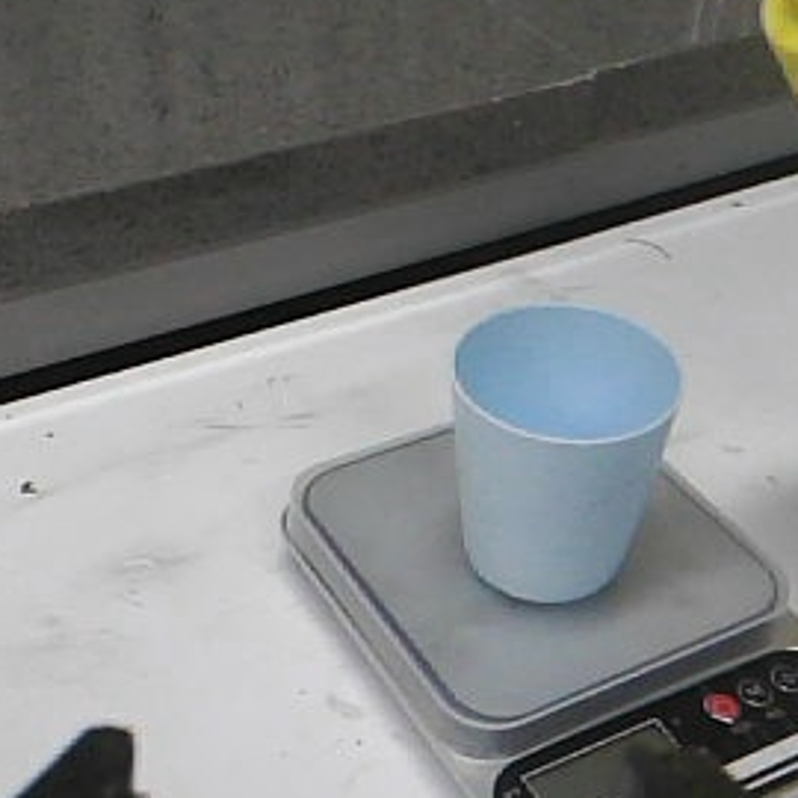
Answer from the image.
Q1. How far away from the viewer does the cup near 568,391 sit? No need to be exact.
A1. 51cm

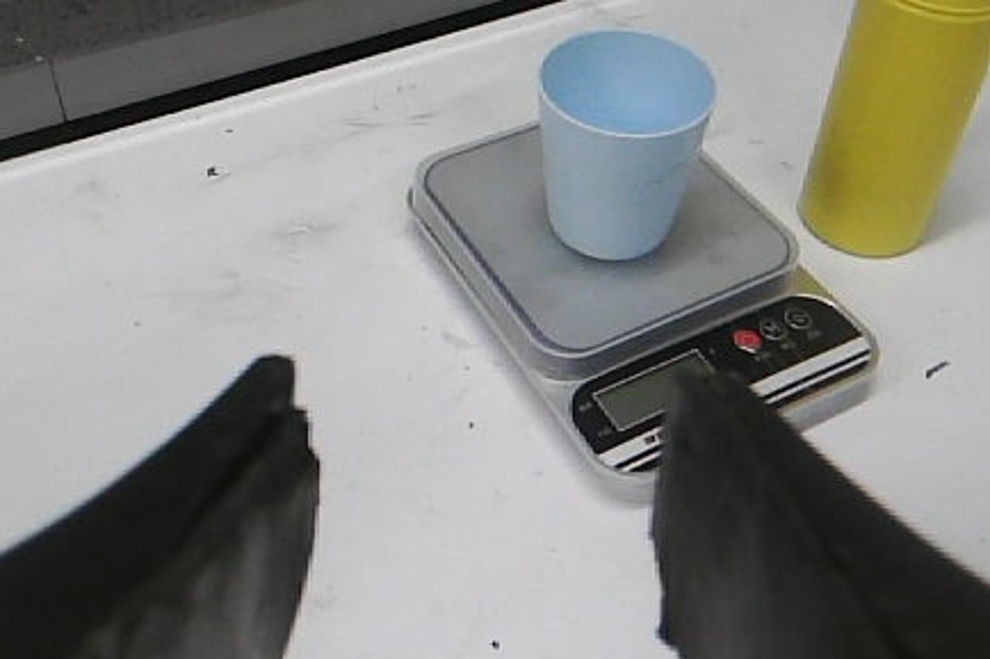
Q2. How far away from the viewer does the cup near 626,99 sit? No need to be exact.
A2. 51cm

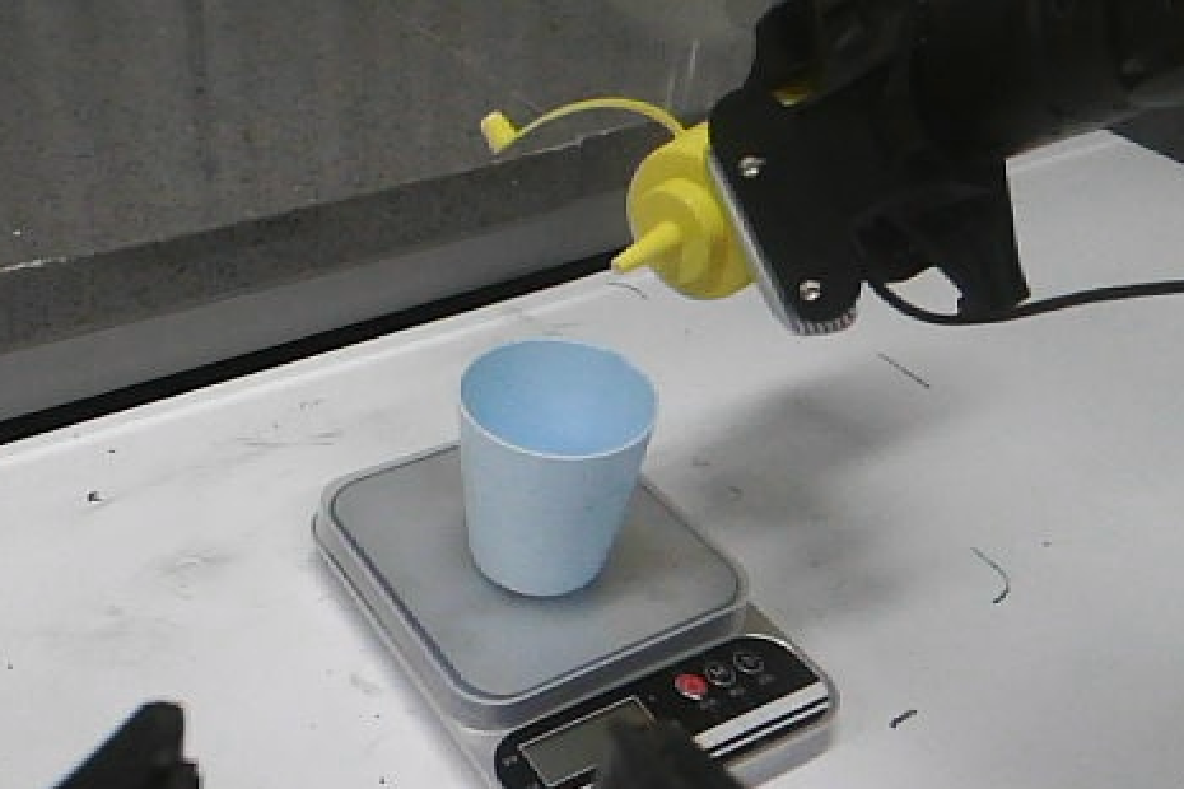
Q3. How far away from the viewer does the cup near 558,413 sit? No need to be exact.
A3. 51cm

